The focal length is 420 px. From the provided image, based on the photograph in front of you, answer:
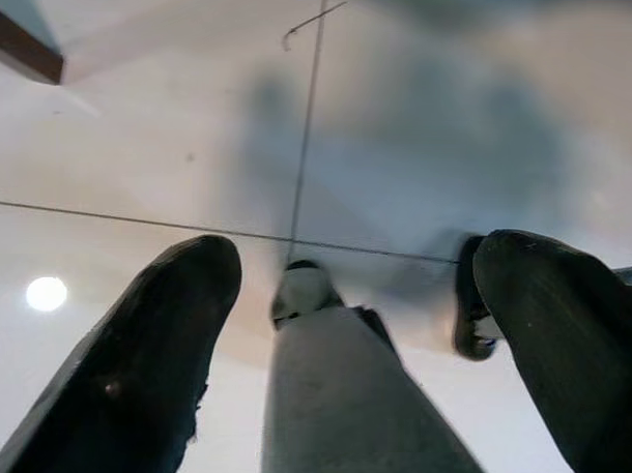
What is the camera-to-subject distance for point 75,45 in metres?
0.607

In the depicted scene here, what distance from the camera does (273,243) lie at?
2.054ft

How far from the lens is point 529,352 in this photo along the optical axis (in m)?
0.082

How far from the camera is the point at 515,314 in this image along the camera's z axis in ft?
0.284

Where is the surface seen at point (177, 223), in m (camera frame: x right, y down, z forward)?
(-0.199, -0.020, 0.617)

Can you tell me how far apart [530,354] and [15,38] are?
2.111 ft

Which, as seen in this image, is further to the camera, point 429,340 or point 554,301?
point 429,340

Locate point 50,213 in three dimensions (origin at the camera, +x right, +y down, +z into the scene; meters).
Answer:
(-0.375, -0.032, 0.607)

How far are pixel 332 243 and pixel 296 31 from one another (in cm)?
32.1

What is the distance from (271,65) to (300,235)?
25.5cm

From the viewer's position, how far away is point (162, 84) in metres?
0.617

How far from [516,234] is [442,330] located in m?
0.599

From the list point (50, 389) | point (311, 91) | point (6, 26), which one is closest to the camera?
point (50, 389)

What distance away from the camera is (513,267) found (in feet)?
0.291

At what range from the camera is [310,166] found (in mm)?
630

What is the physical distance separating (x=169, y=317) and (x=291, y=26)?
2.126 ft

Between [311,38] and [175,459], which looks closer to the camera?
[175,459]

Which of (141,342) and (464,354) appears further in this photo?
(464,354)

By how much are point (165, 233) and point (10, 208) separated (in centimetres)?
21.4

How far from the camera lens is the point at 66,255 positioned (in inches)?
23.91

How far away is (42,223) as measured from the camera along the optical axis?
0.606 metres

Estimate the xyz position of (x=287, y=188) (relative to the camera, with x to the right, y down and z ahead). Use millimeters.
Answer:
(-41, -71, 627)

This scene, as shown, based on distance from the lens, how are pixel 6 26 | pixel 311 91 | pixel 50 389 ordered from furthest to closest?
pixel 311 91 → pixel 6 26 → pixel 50 389
